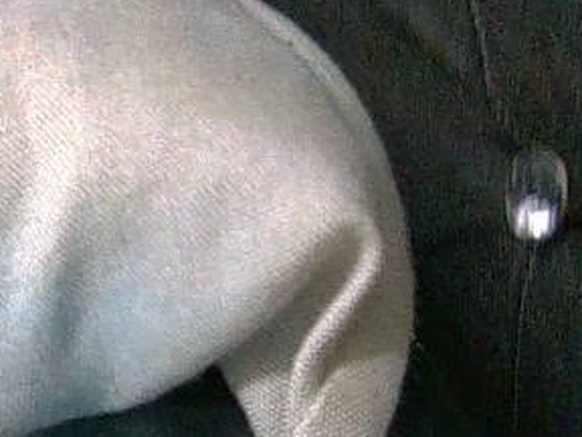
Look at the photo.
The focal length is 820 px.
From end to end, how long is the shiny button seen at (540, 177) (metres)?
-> 0.019 m
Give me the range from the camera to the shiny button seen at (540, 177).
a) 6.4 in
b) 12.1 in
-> a) 6.4 in
